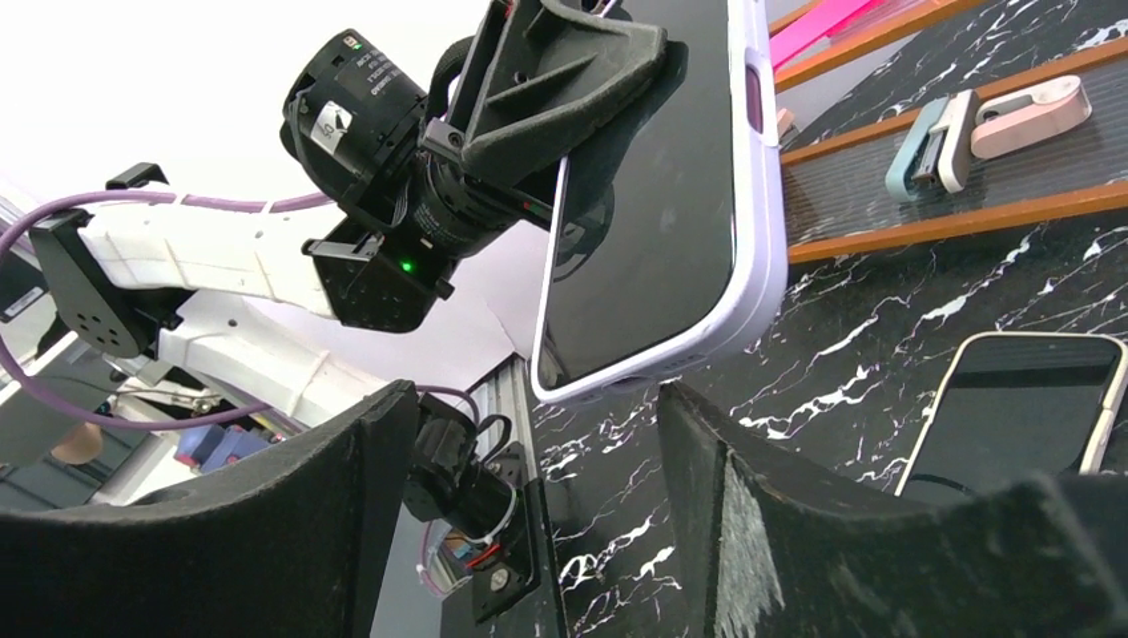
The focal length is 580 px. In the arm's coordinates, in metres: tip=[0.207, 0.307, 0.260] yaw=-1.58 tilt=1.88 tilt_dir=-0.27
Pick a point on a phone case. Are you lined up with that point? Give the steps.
Phone case: at (1094, 455)
Where the gripper would land if it went straight down: (534, 393)
Error right in the image ≈ 0.139 m
Error up in the image ≈ 0.077 m (measured in the arm's xy plane; from this camera angle, the point appears below the landing spot)
Image right, in the arm's axes = (cos(yaw), sin(yaw)) = (cos(-1.58), sin(-1.58)) = (-0.009, -1.000)
Image up, in the arm's axes = (-sin(yaw), cos(yaw)) = (1.000, -0.009)
Move = error right · image right + error up · image up = 0.139 · (-0.009, -1.000) + 0.077 · (1.000, -0.009) = (0.076, -0.140) m
Goal = tip + move = (0.207, 0.307) + (0.076, -0.140) = (0.283, 0.167) m
Distance to move = √(0.076² + (-0.140)²) = 0.159 m
Lined up (within 0.02 m)? 0.159 ≥ 0.02, so no
